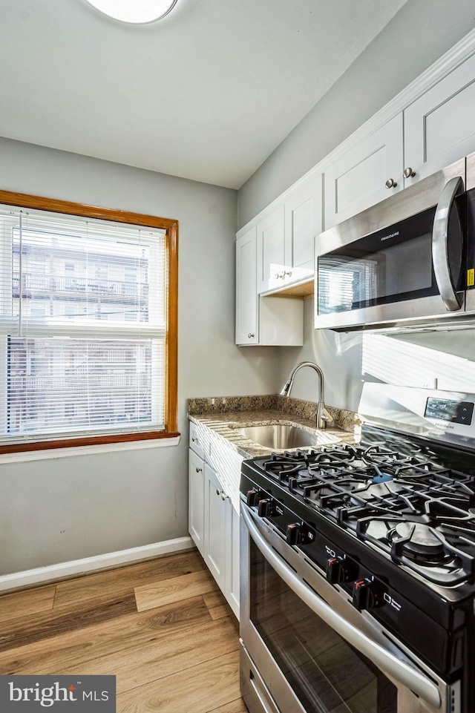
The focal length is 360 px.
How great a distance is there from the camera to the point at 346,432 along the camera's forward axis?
6.28ft

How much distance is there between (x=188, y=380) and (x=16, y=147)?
1.74 m

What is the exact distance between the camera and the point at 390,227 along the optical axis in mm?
1165

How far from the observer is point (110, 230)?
2367 mm

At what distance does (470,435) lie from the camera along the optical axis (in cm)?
117

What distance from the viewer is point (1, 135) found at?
81.0 inches

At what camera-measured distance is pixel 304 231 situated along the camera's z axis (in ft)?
5.77

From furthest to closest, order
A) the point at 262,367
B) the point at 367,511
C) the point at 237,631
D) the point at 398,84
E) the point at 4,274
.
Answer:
the point at 262,367 → the point at 4,274 → the point at 237,631 → the point at 398,84 → the point at 367,511

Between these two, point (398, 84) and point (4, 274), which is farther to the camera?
point (4, 274)

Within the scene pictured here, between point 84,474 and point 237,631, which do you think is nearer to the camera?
point 237,631

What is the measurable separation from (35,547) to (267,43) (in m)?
2.86

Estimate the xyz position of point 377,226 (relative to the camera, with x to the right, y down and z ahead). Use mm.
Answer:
(469, -435, 1215)

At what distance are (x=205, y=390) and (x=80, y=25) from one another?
198 centimetres

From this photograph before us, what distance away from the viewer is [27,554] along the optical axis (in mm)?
2158

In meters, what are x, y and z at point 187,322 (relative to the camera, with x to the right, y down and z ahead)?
(-0.35, -0.24, 2.55)

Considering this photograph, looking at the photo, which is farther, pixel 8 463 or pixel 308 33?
pixel 8 463

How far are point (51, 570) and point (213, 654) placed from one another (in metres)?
1.15

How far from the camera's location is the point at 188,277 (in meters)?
2.56

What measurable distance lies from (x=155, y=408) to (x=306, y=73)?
2.06 metres

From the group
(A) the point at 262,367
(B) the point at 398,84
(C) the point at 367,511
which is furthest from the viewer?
(A) the point at 262,367

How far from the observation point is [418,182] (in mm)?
1063

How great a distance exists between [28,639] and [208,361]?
1.77 m

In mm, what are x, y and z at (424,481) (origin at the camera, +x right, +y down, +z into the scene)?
(574, 383, 1114)
